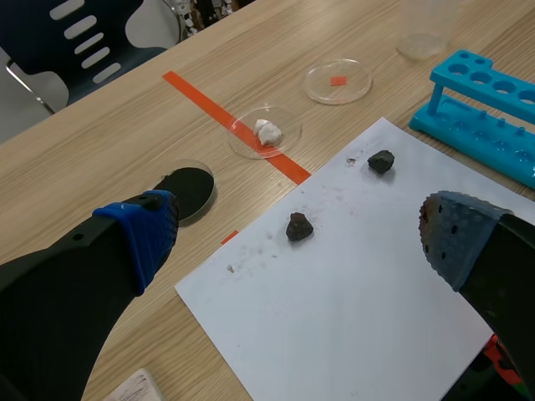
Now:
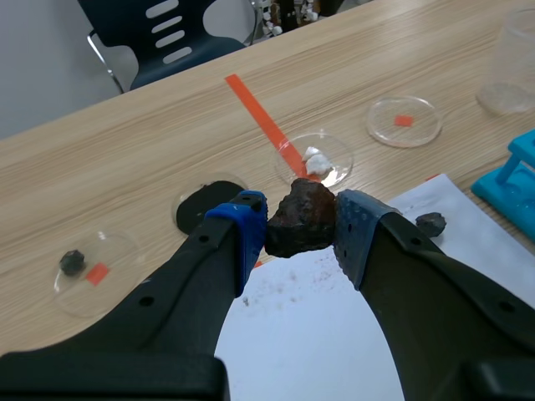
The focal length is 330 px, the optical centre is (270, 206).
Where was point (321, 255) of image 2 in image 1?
[292, 207]
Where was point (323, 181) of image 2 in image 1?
[278, 148]
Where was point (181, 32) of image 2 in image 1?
[106, 49]
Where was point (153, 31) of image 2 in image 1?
[76, 52]
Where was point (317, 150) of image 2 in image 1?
[266, 121]
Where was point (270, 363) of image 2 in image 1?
[266, 315]
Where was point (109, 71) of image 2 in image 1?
[38, 99]
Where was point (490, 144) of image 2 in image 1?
[416, 85]
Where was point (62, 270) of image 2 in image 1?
hidden
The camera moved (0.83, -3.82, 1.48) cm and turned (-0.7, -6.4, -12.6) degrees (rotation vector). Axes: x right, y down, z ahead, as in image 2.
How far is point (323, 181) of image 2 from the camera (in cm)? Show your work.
Same point in image 1: (278, 148)
Lens distortion: small
Without the rotation = (278, 148) rotated by (0.7, 6.4, 12.6) degrees = (328, 150)
Shift in y = 150 − 181 = -31 px
Pixels from centre = 150 − 206 = -56 px
Depth = (focal length × move down − pixels from centre × move ahead) ÷ shift = (330 × (-3.82) − (-56) × 1.48) ÷ (-31) = (-1260.6 − (-82.88)) ÷ (-31) = -1177.72 ÷ (-31) = 38.0 cm
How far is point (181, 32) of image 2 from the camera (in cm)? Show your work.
Same point in image 1: (106, 49)
Lens distortion: small
Without the rotation = (106, 49) rotated by (0.7, 6.4, 12.6) degrees = (185, 24)
Shift in y = 24 − 32 = -8 px, too small to triangulate
Depth ≈ 114.1 cm
